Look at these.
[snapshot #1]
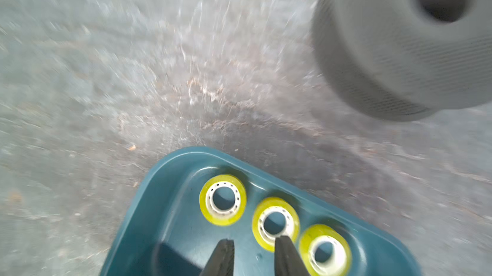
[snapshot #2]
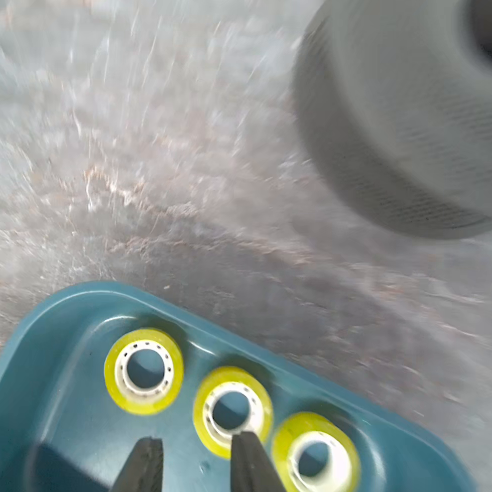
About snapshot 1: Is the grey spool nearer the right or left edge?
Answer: Right.
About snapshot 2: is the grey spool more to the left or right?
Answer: Right.
